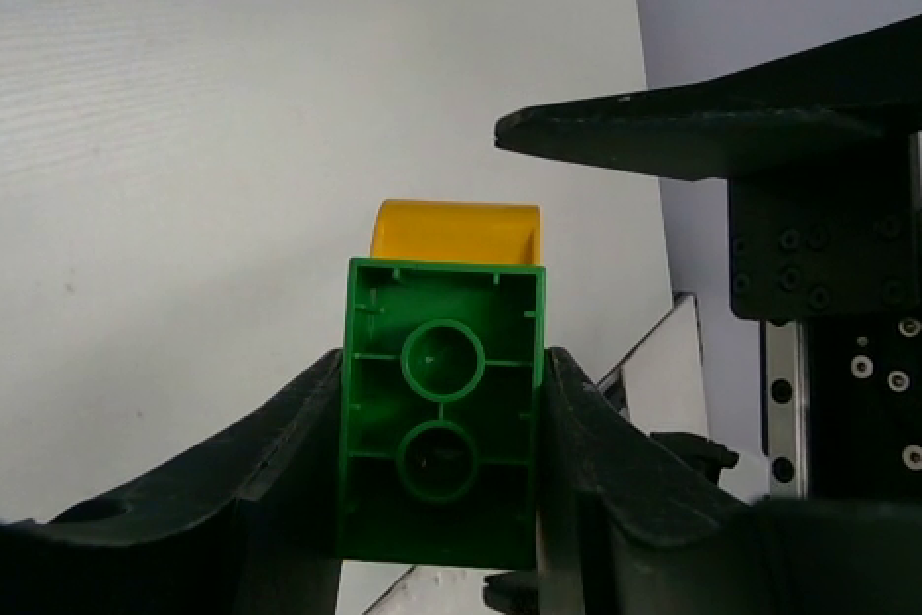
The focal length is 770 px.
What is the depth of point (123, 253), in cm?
34.7
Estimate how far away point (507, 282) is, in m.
0.133
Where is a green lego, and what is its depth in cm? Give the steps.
Location: (444, 338)
Opposite edges: (433, 563), (447, 265)
Apparent size = √((447 - 433)² + (563 - 265)²) = 298 px
Actual size ≈ 4.8 cm
Distance = focal length × actual size / apparent size = 770 × 4.8 / 298 = 12.4 cm
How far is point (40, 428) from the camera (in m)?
0.322
